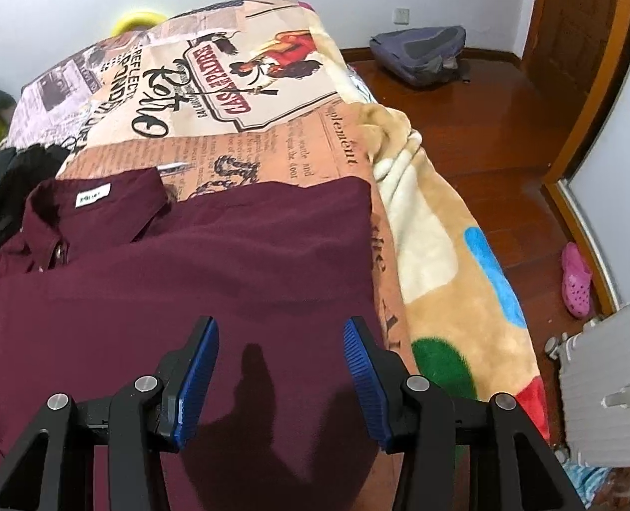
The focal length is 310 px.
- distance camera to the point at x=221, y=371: 13.5cm
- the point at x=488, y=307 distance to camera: 20.9cm
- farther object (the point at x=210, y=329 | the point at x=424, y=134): The point at x=424, y=134
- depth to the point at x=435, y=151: 102.1cm
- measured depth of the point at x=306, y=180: 24.7cm
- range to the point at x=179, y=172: 32.3cm
